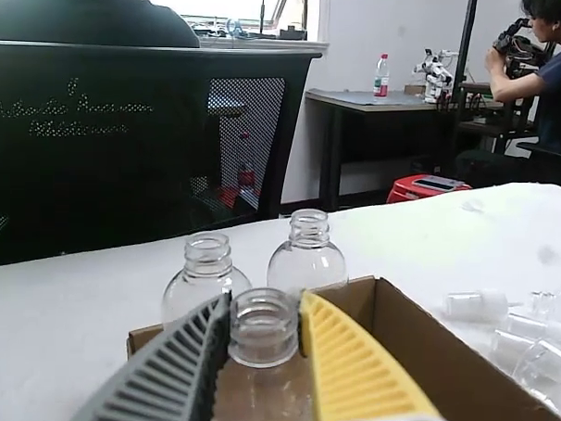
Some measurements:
Prompt: Is the point at (14, 272) farther from the camera than the point at (36, 322), or is it the other way around?
Response: Looks like the point at (14, 272).

Prompt: From this vantage point, how far off is the point at (241, 43)?
Response: That's 2.211 m.

Prompt: Quick one: the point at (85, 224) nearer the lens than the point at (496, 230)?
Response: No.

